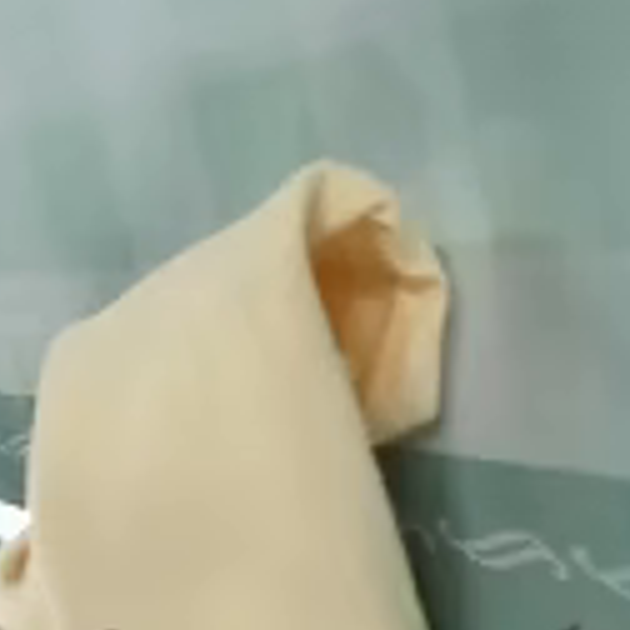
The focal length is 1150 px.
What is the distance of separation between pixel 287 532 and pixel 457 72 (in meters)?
0.100

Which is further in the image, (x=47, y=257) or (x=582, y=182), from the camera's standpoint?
(x=47, y=257)

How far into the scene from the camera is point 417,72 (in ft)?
0.732

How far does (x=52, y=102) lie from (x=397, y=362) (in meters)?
0.141

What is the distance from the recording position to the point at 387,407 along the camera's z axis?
24.8 cm

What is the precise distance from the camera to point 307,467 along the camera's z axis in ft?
0.791

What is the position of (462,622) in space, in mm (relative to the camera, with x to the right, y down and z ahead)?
(34, 70, 255)

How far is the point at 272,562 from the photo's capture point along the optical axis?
24.6 centimetres

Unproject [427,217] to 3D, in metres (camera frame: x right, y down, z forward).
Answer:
(0.022, -0.019, 0.230)

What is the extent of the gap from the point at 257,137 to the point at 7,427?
7.88 inches

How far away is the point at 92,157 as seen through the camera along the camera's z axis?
1.050 feet

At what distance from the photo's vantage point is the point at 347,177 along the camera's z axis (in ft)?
0.785

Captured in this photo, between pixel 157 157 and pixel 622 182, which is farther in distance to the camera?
pixel 157 157

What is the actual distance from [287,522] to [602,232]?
92 mm

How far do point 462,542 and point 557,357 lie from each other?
5.5 centimetres

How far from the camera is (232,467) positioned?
0.249 m

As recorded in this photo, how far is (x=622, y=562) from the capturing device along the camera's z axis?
0.215m

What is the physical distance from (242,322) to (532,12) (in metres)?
0.087

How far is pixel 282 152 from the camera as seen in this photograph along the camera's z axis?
25.9 cm

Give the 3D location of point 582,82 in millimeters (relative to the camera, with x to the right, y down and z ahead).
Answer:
(45, -38, 196)
